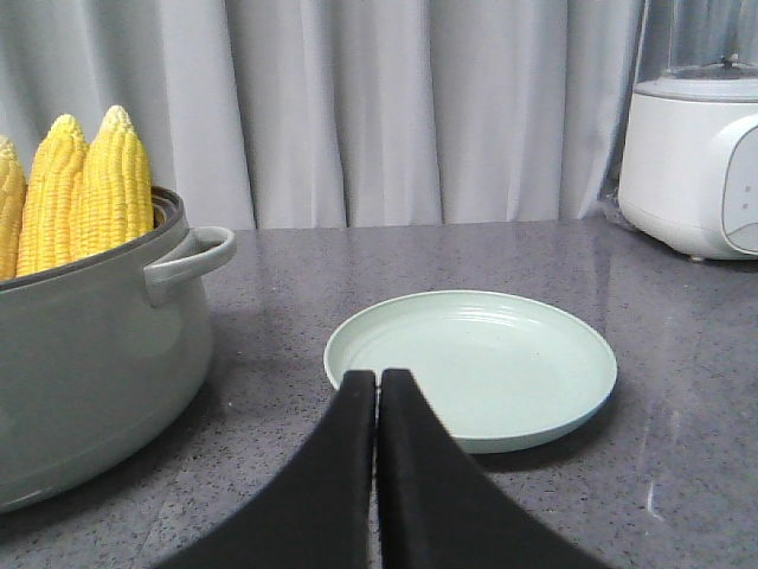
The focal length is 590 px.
Operator: Should someone push the corn rightward, as the camera sees it, to bring it within the gripper's reach?
Robot: yes
Operator: A stop to keep the corn from being dragged toward the gripper should go on which side of the corn, right or left, in the camera's view?
Robot: right
